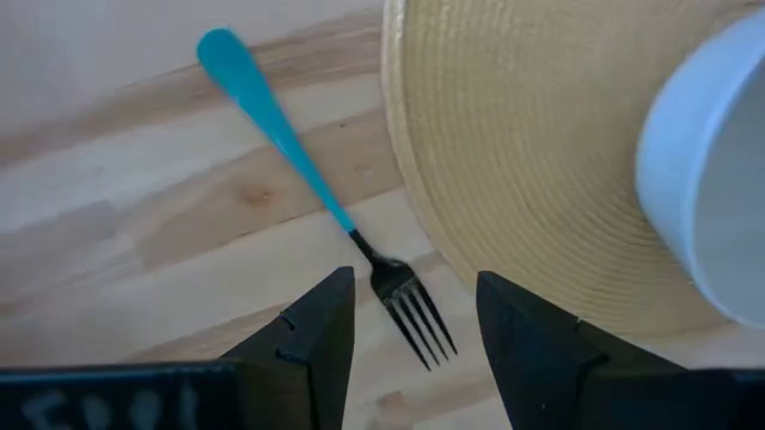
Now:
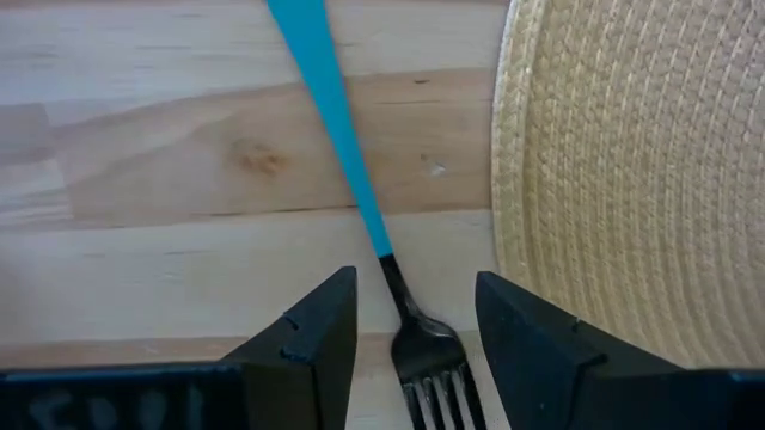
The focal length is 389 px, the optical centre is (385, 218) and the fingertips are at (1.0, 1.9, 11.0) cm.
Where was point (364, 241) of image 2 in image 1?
[335, 227]
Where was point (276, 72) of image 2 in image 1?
[253, 142]
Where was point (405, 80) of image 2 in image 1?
[334, 126]
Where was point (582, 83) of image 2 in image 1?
[434, 104]
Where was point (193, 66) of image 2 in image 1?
[200, 152]
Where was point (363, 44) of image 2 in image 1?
[303, 112]
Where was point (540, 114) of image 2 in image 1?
[416, 128]
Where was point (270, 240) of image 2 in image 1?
[277, 242]
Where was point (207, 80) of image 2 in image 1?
[210, 157]
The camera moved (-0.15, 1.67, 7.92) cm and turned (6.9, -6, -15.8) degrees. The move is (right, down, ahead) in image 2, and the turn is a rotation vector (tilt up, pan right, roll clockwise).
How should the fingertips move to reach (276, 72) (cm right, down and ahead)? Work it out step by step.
In image 1: (253, 142)
Lens distortion: small
Without the rotation = (253, 142) rotated by (-6.9, 6, 15.8) degrees = (317, 165)
Disparity in y = 165 - 72 = 93 px
Pixels from centre = 165 - 218 = -53 px
Depth = (focal length * move down - pixels from centre * move ahead) / disparity = (389 * 1.67 - (-53) * 7.92) / 93 = (649.63 - (-419.76)) / 93 = 1069.39 / 93 = 11.5 cm
Right of the camera = (x - centre x) * depth / focal length = (276 - 385) * 11.5 / 389 = -3.2 cm
Down from the camera = (y - centre y) * depth / focal length = (72 - 218) * 11.5 / 389 = -4.3 cm
Offset = (right, down, depth) - fingertips = (-3.2, -4.3, 11.5) - (1.0, 1.9, 11.0) = (-4.2, -6.2, 0.5) cm
Between the fingers? no
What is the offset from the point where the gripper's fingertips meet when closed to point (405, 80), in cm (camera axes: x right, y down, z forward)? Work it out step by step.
In image 1: (334, 126)
Lens distortion: small
Without the rotation = (334, 126) rotated by (-6.9, 6, 15.8) degrees = (395, 170)
Disparity in y = 170 - 80 = 90 px
Pixels from centre = 170 - 218 = -48 px
Depth = (focal length * move down - pixels from centre * move ahead) / disparity = (389 * 1.67 - (-48) * 7.92) / 90 = (649.63 - (-380.16)) / 90 = 1029.79 / 90 = 11.4 cm
Right of the camera = (x - centre x) * depth / focal length = (405 - 385) * 11.4 / 389 = 0.6 cm
Down from the camera = (y - centre y) * depth / focal length = (80 - 218) * 11.4 / 389 = -4.0 cm
Offset = (right, down, depth) - fingertips = (0.6, -4.0, 11.4) - (1.0, 1.9, 11.0) = (-0.4, -5.9, 0.4) cm
Between the fingers? no
